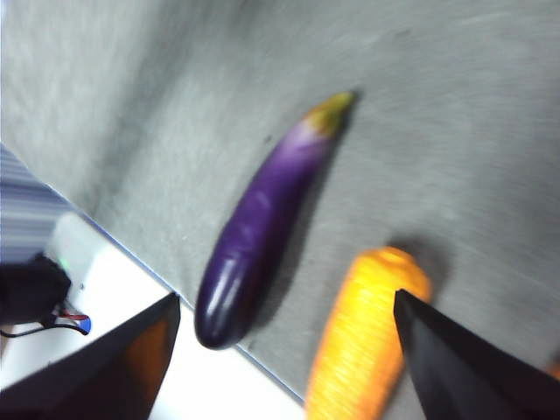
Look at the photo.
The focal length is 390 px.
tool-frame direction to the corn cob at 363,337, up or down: down
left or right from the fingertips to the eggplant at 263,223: left
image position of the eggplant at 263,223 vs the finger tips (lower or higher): higher
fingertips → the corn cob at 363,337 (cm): 11
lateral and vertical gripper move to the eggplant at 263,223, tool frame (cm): left 2, down 3
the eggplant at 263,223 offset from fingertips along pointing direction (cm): 13
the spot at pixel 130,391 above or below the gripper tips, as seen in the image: below
